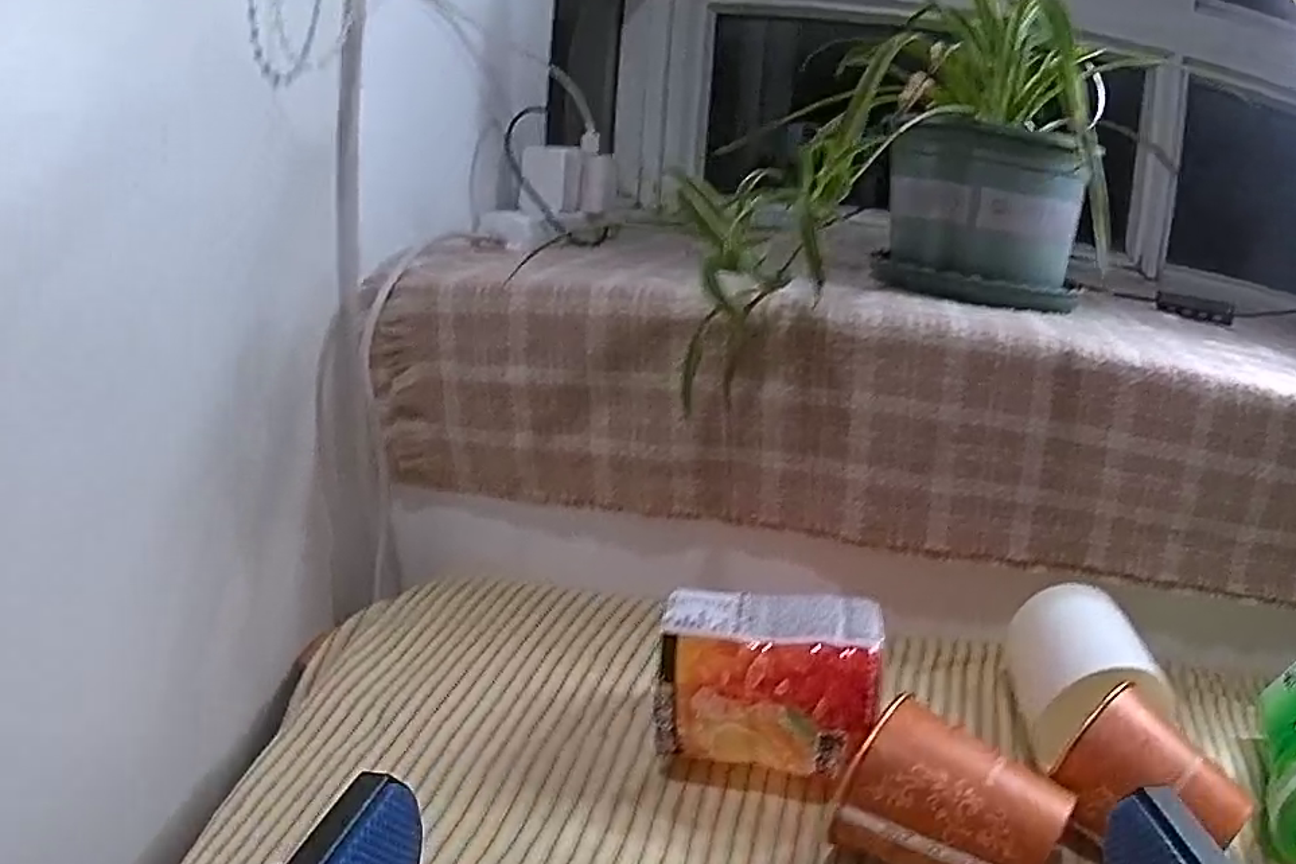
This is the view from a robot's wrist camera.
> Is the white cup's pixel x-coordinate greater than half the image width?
yes
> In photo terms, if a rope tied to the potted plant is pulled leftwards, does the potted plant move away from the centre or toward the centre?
toward the centre
